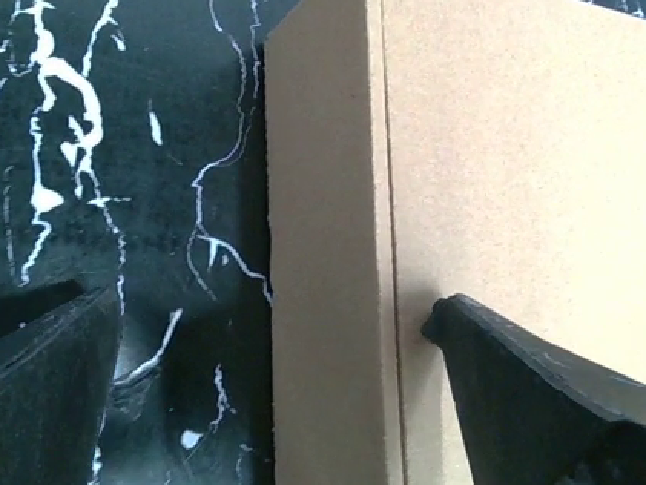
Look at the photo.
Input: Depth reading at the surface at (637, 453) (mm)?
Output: About 71 mm
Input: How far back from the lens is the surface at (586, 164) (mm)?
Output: About 190 mm
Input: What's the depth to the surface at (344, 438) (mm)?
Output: About 155 mm
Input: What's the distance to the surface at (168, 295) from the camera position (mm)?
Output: About 179 mm
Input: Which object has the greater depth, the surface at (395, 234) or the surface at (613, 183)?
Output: The surface at (613, 183)
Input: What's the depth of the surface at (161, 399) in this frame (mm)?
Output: About 176 mm
